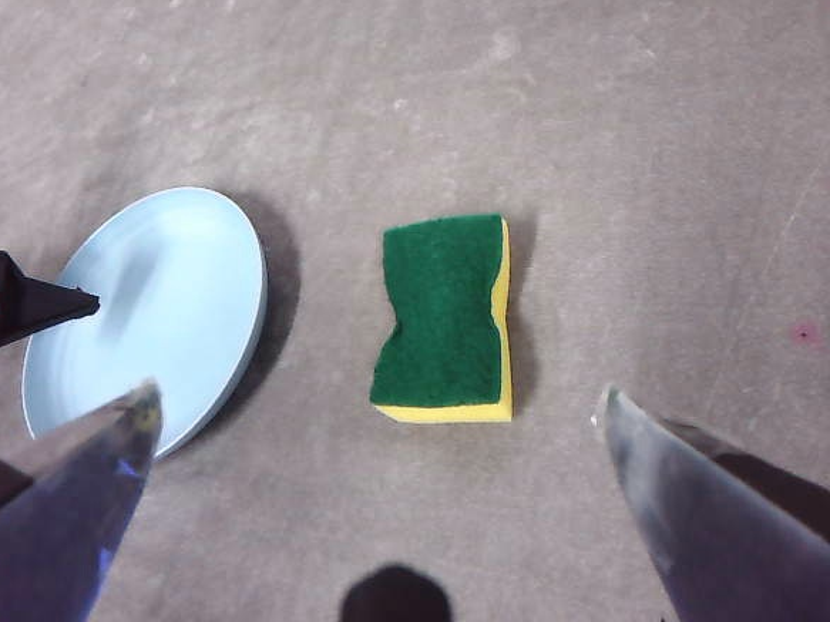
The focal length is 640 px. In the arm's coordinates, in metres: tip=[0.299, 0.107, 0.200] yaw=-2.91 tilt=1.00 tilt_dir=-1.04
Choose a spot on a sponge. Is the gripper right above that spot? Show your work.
Sponge: at (444, 319)
Where the gripper would land: (558, 549)
Offset right in the picture ≈ -0.032 m
Offset up in the picture ≈ 0.099 m
Picture right, in the arm's axes = (cos(yaw), sin(yaw)) = (cos(-2.91), sin(-2.91)) = (-0.973, -0.230)
Picture up, in the arm's axes = (-sin(yaw), cos(yaw)) = (0.230, -0.973)
Move = offset right · picture right + offset up · picture up = -0.032 · (-0.973, -0.230) + 0.099 · (0.230, -0.973) = (0.054, -0.089) m
Target = tip + move = (0.299, 0.107) + (0.054, -0.089) = (0.353, 0.018) m
Length of the move = √(0.054² + (-0.089)²) = 0.104 m
Lined up (within 0.02 m)? 0.104 ≥ 0.02, so no
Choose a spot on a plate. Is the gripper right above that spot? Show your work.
Plate: at (153, 322)
Where the gripper would land: (558, 549)
Offset right in the picture ≈ -0.249 m
Offset up in the picture ≈ 0.158 m
Picture right, in the arm's axes = (cos(yaw), sin(yaw)) = (cos(-2.91), sin(-2.91)) = (-0.973, -0.230)
Picture up, in the arm's axes = (-sin(yaw), cos(yaw)) = (0.230, -0.973)
Move = offset right · picture right + offset up · picture up = -0.249 · (-0.973, -0.230) + 0.158 · (0.230, -0.973) = (0.279, -0.096) m
Target = tip + move = (0.299, 0.107) + (0.279, -0.096) = (0.578, 0.011) m
Length of the move = √(0.279² + (-0.096)²) = 0.295 m
Lined up (within 0.02 m)? 0.295 ≥ 0.02, so no
